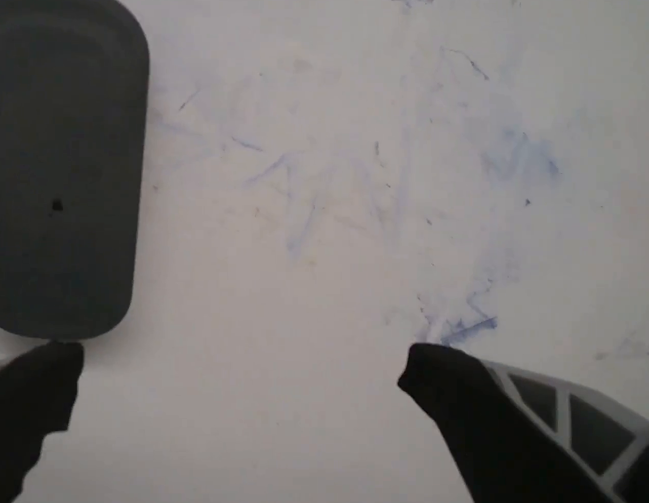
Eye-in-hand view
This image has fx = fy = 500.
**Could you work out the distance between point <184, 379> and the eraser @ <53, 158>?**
Somewhere around 12.6 cm.

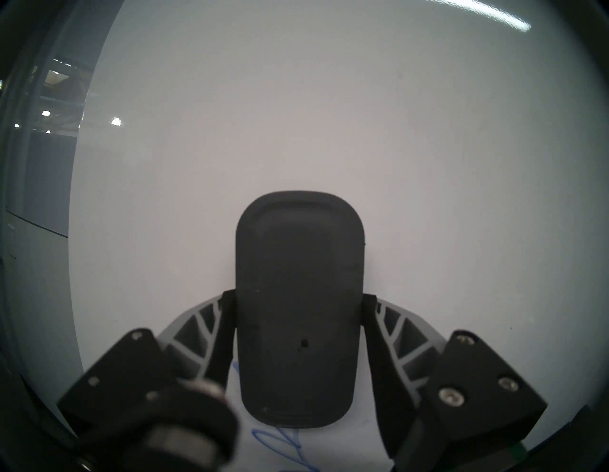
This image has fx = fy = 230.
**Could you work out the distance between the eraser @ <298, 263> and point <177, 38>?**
Somewhere around 20.1 cm.

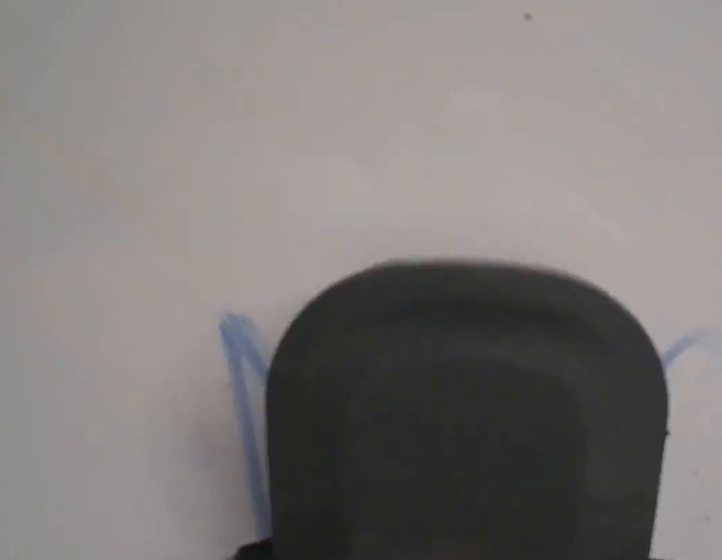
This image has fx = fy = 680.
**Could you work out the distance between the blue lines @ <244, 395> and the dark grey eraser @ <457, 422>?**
Somewhere around 4.5 cm.

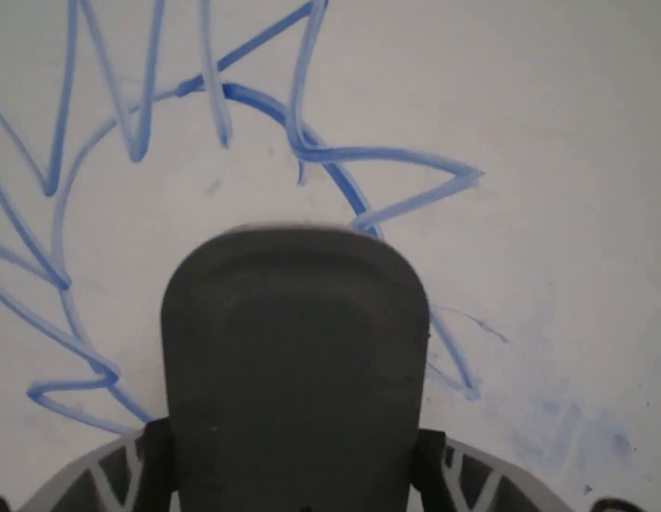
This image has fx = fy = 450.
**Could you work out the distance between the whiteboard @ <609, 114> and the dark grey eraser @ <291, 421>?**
Somewhere around 11.3 cm.

